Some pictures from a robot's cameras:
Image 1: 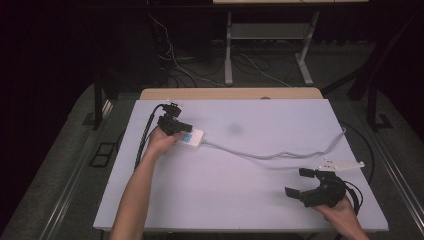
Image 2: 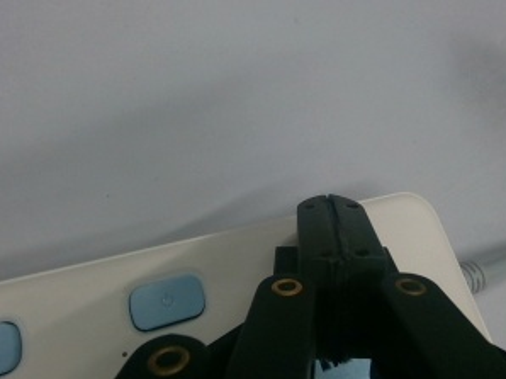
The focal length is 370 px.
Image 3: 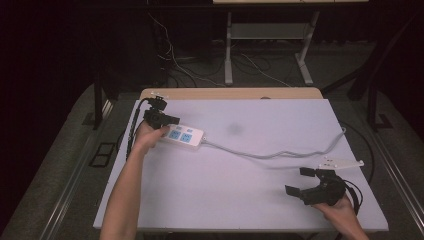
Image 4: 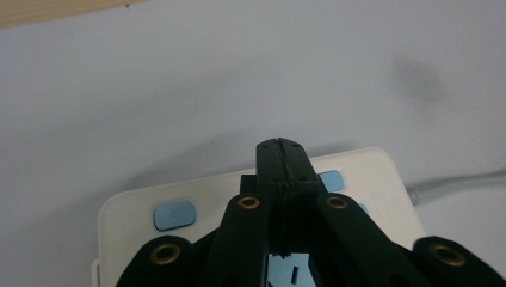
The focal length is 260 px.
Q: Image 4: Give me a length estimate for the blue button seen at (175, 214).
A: End to end, the blue button seen at (175, 214) spans about 2 centimeters.
